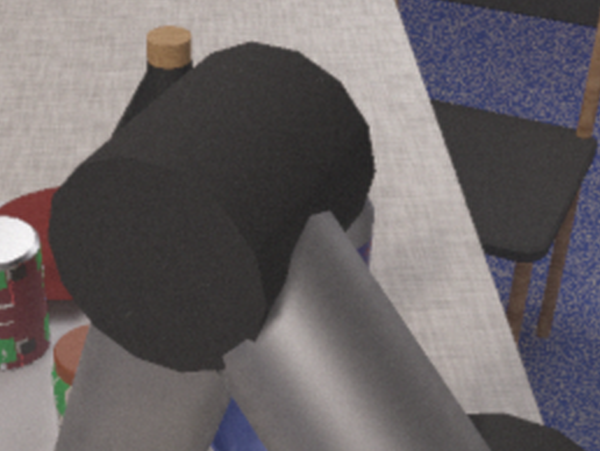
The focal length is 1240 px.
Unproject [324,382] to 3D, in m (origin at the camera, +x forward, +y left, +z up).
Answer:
(0.502, -0.010, -0.064)

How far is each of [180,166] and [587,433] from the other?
77.42 inches

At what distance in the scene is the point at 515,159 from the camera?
2229mm

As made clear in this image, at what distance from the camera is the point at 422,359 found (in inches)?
20.66

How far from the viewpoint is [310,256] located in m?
0.518

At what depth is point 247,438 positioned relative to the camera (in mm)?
950

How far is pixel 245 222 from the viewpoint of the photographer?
0.488 metres

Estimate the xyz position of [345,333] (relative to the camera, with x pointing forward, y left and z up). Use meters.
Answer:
(0.507, -0.018, -0.044)

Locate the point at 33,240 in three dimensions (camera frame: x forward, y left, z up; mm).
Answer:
(977, 212, -11)

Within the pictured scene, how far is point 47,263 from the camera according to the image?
3.713 ft

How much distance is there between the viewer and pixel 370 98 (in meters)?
1.422

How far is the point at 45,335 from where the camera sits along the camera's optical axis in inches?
40.07

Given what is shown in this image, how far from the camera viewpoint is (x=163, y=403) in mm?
590
